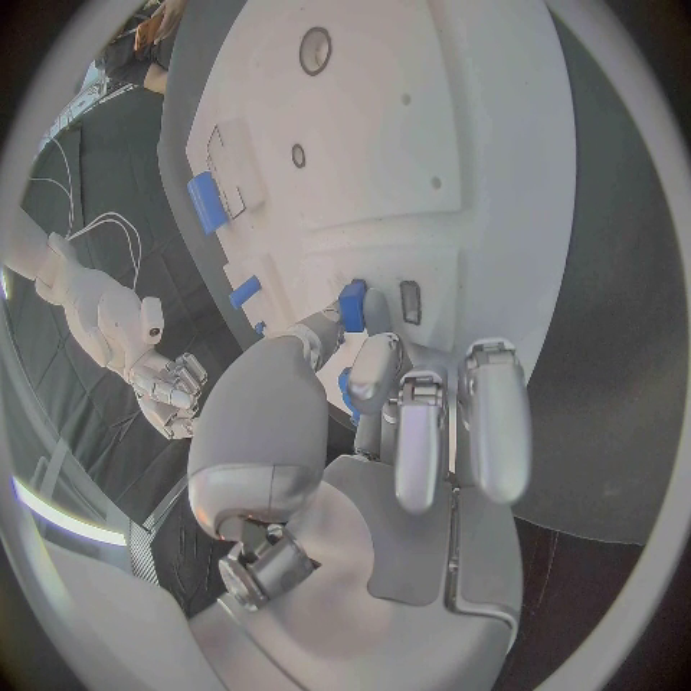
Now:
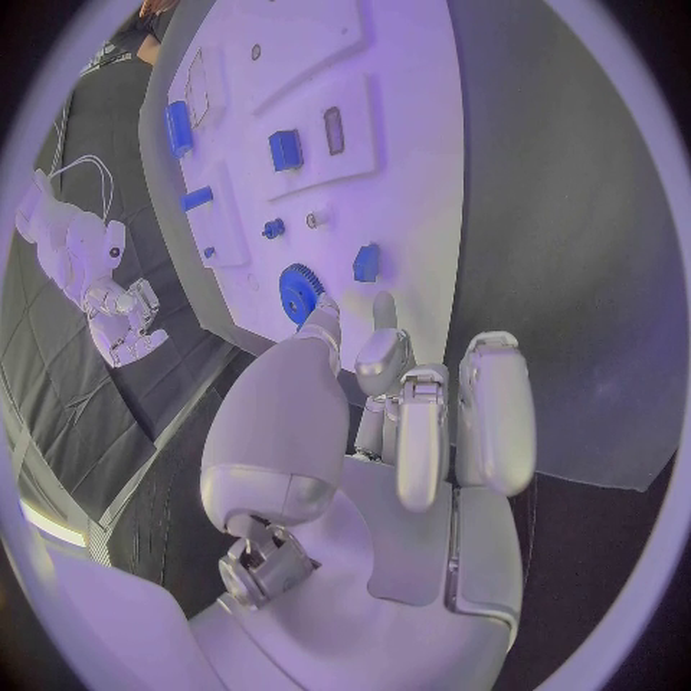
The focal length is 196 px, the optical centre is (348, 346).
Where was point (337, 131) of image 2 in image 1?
[411, 301]
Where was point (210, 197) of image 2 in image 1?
[259, 288]
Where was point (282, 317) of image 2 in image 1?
[338, 392]
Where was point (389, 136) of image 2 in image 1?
[465, 317]
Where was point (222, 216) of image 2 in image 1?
[273, 305]
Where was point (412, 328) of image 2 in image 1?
hidden
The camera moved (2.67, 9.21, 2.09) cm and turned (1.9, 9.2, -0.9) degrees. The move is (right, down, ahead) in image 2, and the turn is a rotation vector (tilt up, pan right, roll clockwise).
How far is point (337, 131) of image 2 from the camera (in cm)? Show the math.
In image 1: (411, 301)
Lens distortion: too large to triangulate
Depth by eye ≈ 9.7 cm
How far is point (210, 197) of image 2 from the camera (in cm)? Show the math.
In image 1: (259, 288)
Lens distortion: too large to triangulate
Depth by eye ≈ 17.7 cm
